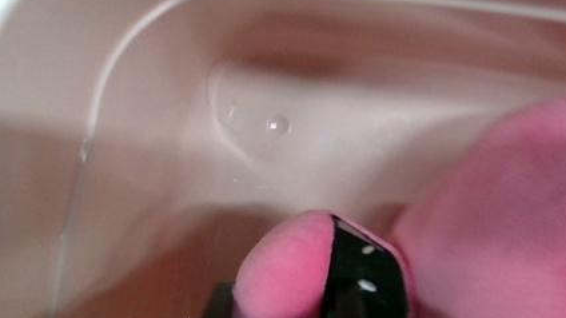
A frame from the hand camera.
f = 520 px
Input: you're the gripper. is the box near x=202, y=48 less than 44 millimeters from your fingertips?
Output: no
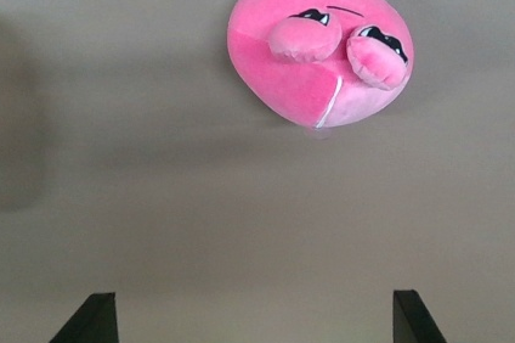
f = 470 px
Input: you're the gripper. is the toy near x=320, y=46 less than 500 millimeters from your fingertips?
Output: yes
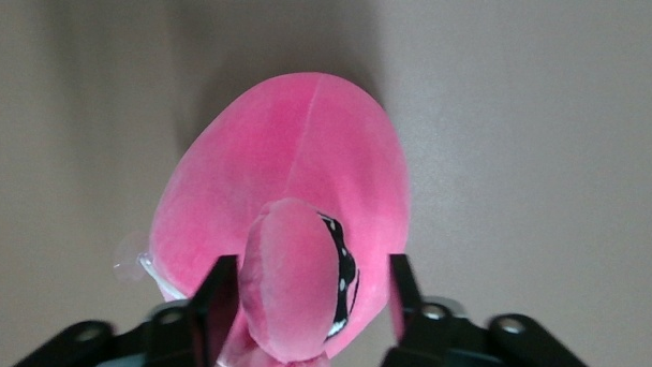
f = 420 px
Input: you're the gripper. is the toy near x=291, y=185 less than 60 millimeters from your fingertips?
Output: yes
